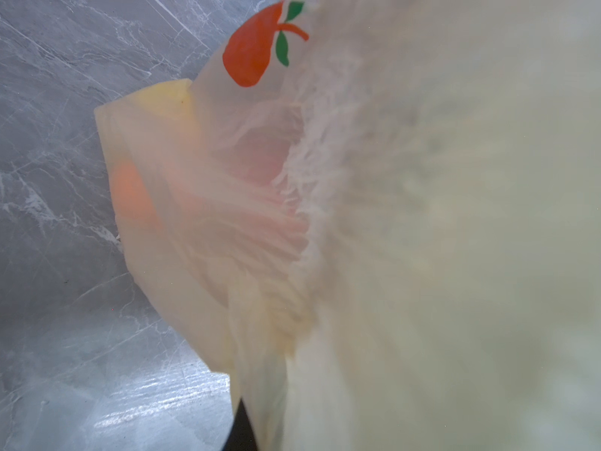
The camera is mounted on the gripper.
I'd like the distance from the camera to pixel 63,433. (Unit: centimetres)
17.2

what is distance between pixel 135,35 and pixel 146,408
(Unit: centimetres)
32.6

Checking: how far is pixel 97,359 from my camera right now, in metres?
0.186

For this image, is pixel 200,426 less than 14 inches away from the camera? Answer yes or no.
yes

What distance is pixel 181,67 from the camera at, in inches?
9.8

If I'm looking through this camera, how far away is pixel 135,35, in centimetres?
23.3

